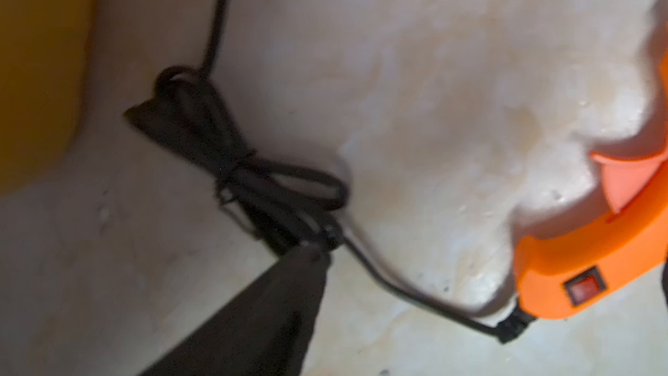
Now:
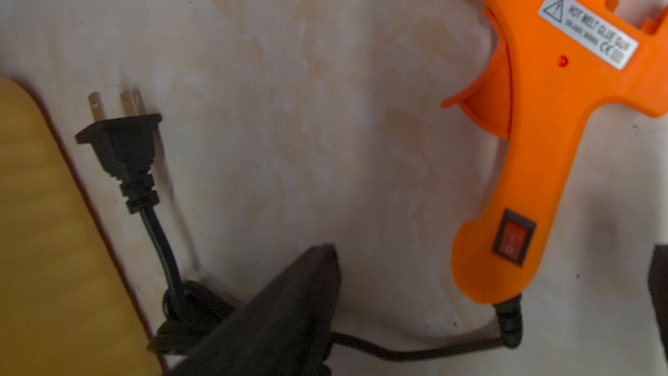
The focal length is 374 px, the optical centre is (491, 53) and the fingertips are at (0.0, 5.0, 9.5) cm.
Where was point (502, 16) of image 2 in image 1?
out of view
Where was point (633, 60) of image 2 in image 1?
out of view
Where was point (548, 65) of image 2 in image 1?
out of view
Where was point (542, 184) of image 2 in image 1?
[630, 267]
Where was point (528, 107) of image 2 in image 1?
[663, 217]
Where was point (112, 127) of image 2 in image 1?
out of view
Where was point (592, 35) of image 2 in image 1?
out of view
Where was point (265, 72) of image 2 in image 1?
out of view
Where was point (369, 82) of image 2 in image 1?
[526, 73]
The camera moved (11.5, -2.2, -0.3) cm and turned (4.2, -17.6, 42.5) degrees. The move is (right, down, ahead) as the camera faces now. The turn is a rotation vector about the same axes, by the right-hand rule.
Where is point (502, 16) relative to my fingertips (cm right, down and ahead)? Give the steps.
Same point in image 1: out of view, so can't triangulate
Depth by eye ≈ 11.5 cm
Right of the camera = (x − centre x) × depth / focal length = (502 − 491) × 11.5 / 374 = 0.3 cm
Down from the camera = (y − centre y) × depth / focal length = (16 − 53) × 11.5 / 374 = -1.1 cm
From the fingertips = (right, down, depth) − fingertips = (0.3, -1.1, 11.5) − (0.0, 5.0, 9.5) = (0.3, -6.1, 2.0) cm
Would closing now pinch that exact spot? no
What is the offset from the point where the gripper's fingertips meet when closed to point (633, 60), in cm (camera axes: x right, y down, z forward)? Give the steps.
Same point in image 1: out of view, so can't triangulate
Depth by eye ≈ 10.4 cm
Right of the camera = (x − centre x) × depth / focal length = (633 − 491) × 10.4 / 374 = 3.9 cm
Down from the camera = (y − centre y) × depth / focal length = (60 − 53) × 10.4 / 374 = 0.2 cm
From the fingertips = (right, down, depth) − fingertips = (3.9, 0.2, 10.4) − (0.0, 5.0, 9.5) = (3.9, -4.8, 0.9) cm
Would closing now pinch that exact spot? no
